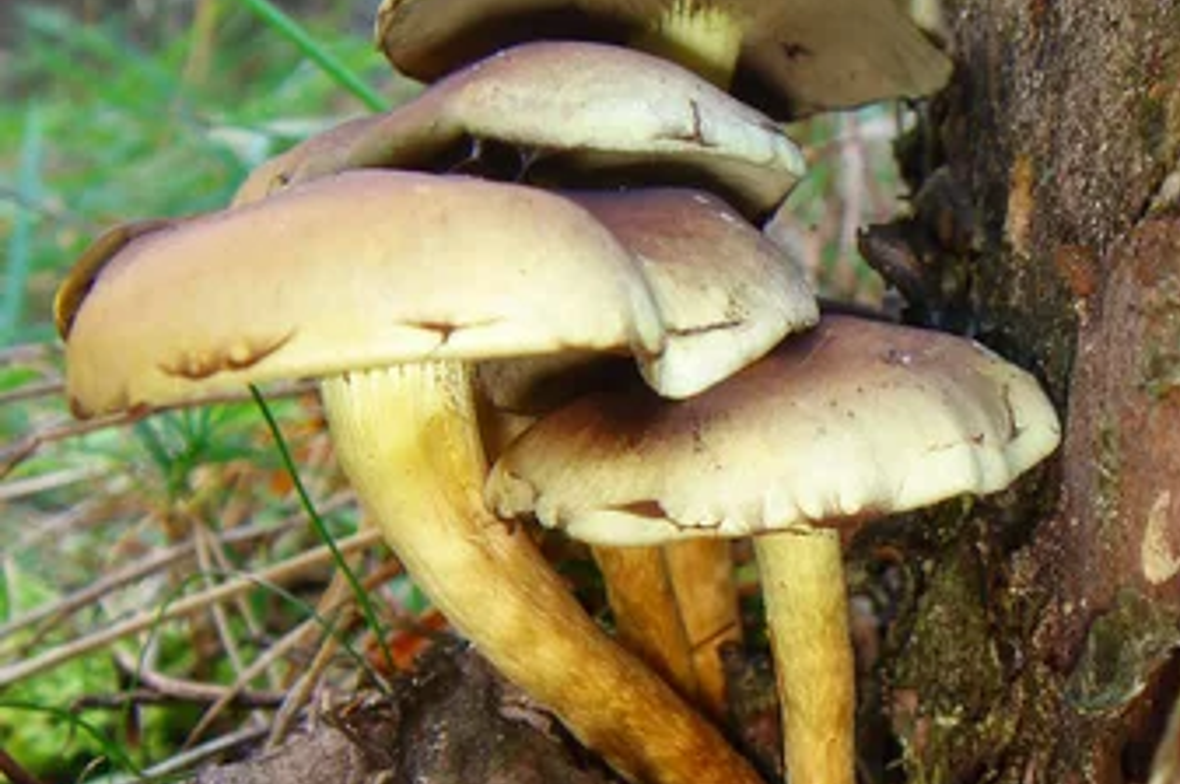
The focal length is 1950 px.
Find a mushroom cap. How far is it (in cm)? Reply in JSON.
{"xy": [344, 292], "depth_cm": 14.8}
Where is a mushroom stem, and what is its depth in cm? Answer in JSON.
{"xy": [547, 621], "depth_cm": 19.6}
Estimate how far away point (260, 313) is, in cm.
14.8
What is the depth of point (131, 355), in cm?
15.1
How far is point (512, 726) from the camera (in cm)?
20.0
